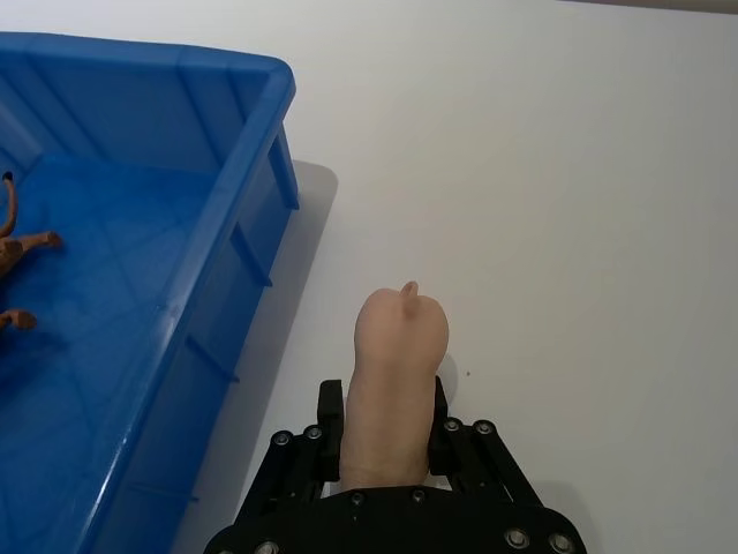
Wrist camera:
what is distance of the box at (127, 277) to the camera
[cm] 22.3
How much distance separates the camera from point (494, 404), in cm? 18.7
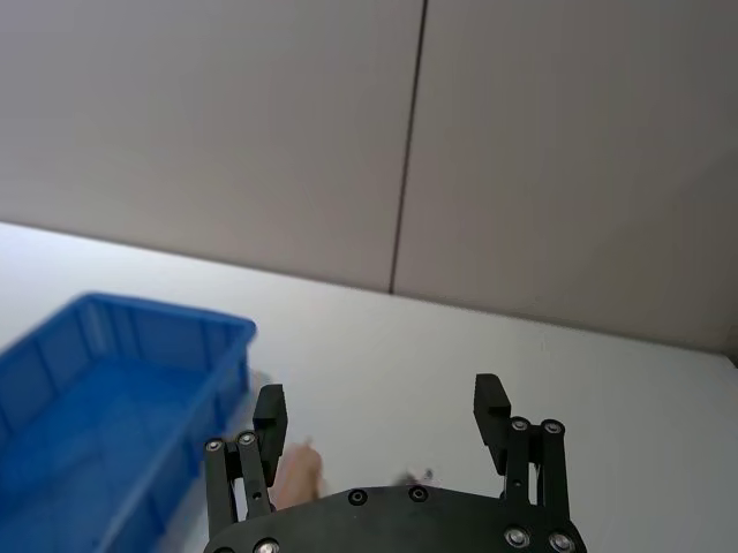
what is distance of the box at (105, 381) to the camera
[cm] 43.0
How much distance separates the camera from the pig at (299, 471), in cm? 31.4
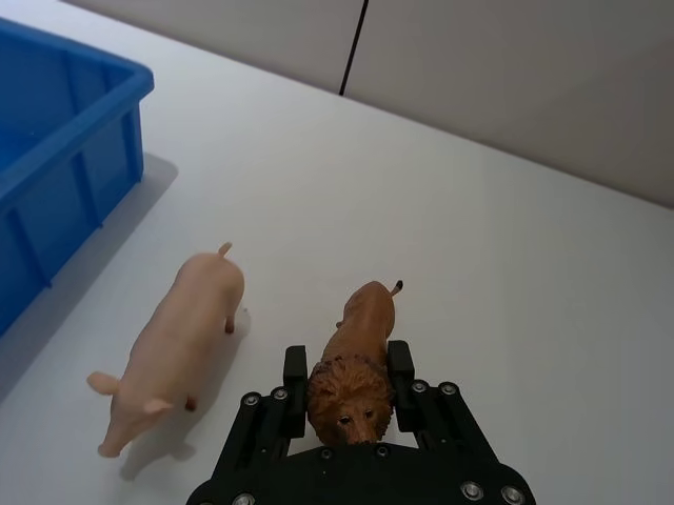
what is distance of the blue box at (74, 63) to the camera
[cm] 24.1
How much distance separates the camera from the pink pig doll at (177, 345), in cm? 16.3
